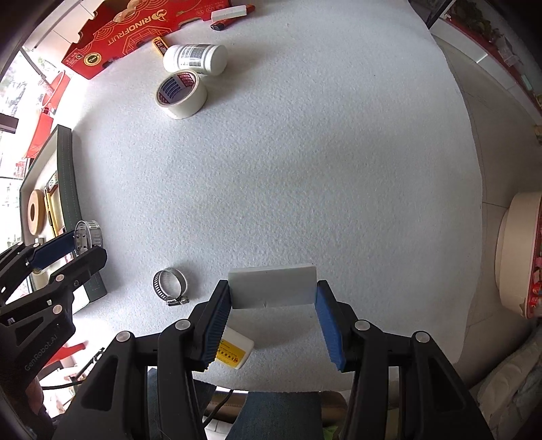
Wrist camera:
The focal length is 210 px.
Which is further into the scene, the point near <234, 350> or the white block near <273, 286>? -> the point near <234, 350>
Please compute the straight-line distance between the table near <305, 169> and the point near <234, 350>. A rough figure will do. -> about 18 cm
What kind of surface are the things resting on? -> A light grey tabletop
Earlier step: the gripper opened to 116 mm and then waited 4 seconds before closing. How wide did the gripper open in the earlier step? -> 116 mm
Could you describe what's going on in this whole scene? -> A robot's black gripper holds a pale, flat rectangular object above a light grey tabletop. Rolls of tape and a few small items lie on the table, with a dark-edged box at the left and a red box at the top. Another black robotic arm reaches in from the left near the box.
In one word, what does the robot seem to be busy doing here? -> Sorting
